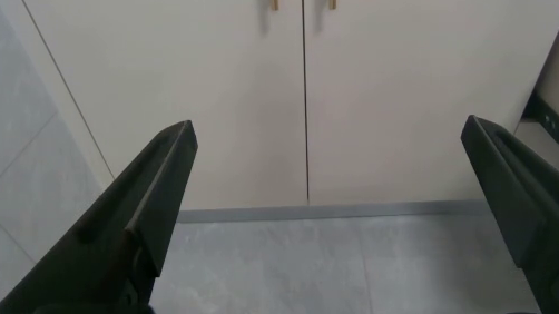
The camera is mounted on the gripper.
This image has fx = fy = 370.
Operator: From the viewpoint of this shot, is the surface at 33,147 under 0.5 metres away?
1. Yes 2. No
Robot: 2.
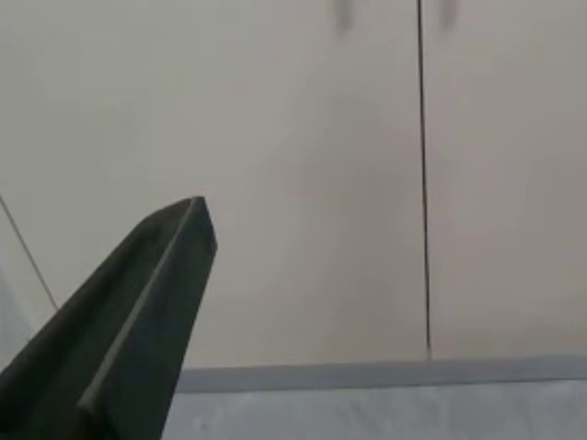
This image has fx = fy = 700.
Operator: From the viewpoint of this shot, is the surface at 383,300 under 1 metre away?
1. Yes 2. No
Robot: 1.
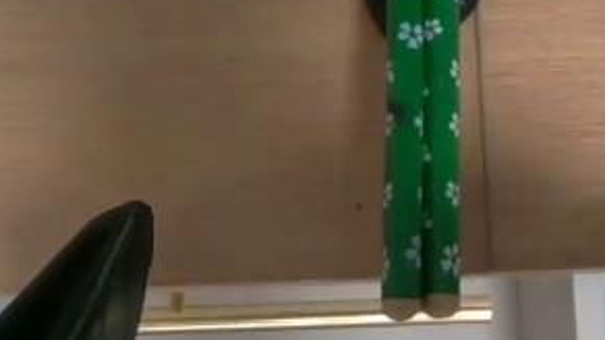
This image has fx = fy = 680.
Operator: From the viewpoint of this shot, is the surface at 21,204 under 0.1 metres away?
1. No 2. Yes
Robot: 1.
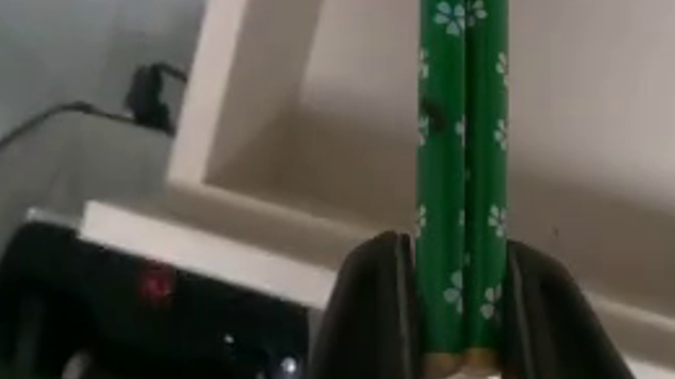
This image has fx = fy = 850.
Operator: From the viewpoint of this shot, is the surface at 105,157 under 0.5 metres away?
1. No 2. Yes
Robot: 1.
